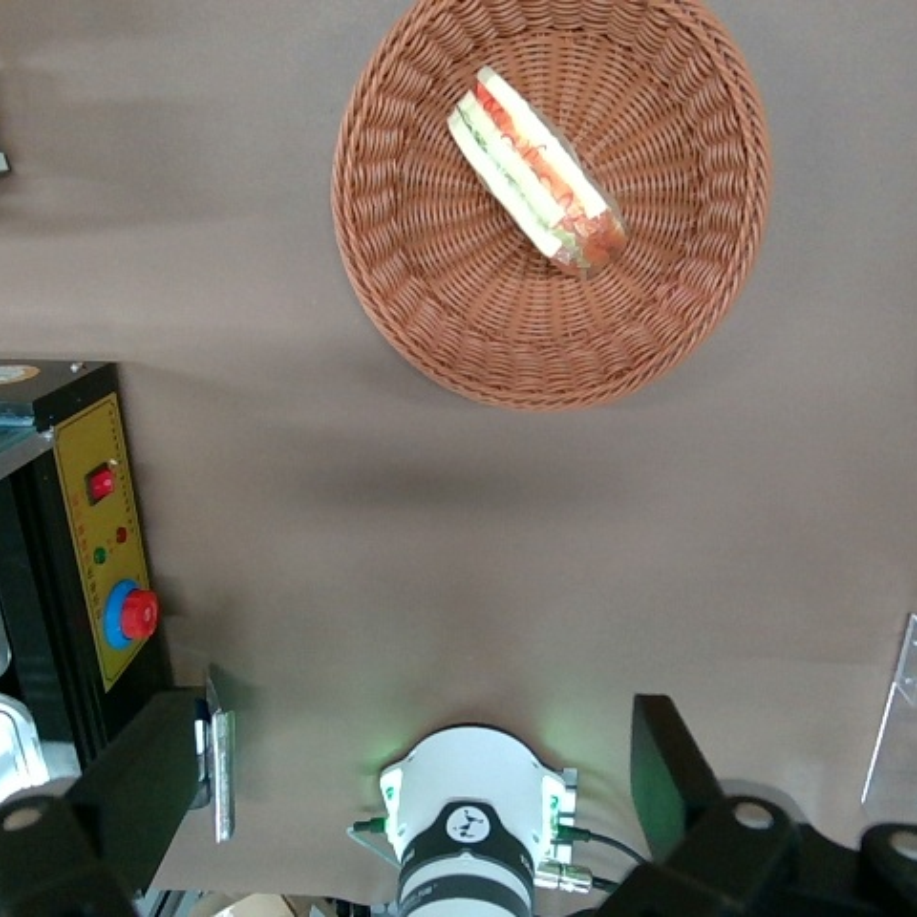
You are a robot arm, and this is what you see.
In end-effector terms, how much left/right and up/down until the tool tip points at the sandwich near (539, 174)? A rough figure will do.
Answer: 5 cm right, then 18 cm up
